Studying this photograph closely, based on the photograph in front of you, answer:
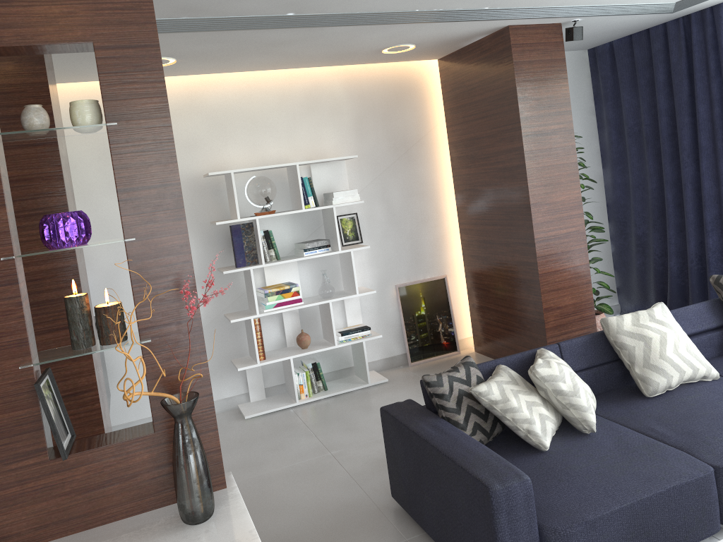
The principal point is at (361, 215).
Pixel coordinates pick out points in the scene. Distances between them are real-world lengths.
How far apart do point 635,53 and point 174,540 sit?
5.21m

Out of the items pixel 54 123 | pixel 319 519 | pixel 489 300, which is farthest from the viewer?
pixel 489 300

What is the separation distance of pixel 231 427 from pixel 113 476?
111 inches

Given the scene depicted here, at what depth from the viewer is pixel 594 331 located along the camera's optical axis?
4.63 meters

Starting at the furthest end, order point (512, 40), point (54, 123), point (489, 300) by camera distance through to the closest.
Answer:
point (489, 300) > point (512, 40) > point (54, 123)

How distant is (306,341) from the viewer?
188 inches

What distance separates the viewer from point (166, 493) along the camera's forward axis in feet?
5.93

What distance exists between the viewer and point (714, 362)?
3.60 meters

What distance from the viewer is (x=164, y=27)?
327cm

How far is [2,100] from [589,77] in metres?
4.97

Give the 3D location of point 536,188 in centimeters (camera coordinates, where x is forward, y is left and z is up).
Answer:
(444, -125, 19)

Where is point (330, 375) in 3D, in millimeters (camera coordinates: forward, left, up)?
(5098, 257, -1312)

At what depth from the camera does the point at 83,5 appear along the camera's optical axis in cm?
172

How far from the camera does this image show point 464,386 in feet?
9.57

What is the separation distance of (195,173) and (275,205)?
0.66m

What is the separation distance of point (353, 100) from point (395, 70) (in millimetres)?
475

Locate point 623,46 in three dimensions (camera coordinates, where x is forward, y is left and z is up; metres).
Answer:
(5.49, -2.30, 1.49)

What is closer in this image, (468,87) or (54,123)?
(54,123)

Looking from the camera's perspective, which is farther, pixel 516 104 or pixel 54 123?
pixel 516 104

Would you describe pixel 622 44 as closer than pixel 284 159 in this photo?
No

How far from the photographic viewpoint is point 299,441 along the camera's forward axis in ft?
13.2

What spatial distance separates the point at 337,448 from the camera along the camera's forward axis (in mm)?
3850

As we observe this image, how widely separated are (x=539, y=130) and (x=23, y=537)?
382 centimetres
